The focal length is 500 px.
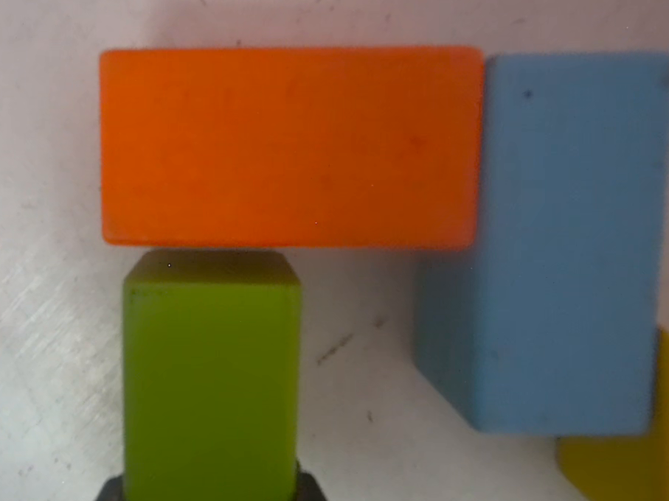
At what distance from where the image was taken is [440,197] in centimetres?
8.5

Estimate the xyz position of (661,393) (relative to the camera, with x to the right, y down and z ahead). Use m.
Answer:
(0.051, 0.021, 0.098)

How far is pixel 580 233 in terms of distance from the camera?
0.090 metres

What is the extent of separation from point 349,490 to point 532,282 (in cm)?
6.6

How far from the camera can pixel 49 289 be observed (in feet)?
0.332

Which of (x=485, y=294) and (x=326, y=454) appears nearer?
(x=485, y=294)

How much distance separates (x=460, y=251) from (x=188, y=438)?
56mm

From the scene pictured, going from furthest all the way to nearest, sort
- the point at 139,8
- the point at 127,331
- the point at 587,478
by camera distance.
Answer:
the point at 587,478
the point at 139,8
the point at 127,331

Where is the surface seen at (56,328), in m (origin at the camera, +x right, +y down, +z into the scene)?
(-0.063, 0.017, 0.103)

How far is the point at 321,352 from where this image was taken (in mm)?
118

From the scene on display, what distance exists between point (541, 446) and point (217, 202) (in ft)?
0.316

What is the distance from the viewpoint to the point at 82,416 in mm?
108

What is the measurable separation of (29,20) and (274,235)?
0.069 m

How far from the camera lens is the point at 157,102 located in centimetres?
7.4

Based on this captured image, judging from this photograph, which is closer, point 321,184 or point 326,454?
point 321,184

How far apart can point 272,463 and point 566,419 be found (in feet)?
0.160

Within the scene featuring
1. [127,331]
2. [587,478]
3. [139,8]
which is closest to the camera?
[127,331]

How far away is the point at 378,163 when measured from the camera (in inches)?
3.26

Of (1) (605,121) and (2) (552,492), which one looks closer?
(1) (605,121)

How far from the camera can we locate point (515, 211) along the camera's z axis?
89 mm

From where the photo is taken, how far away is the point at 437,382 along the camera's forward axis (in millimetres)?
108

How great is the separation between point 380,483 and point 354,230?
2.75 inches

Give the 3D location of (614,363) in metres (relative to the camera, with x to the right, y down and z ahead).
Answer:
(0.043, 0.016, 0.094)
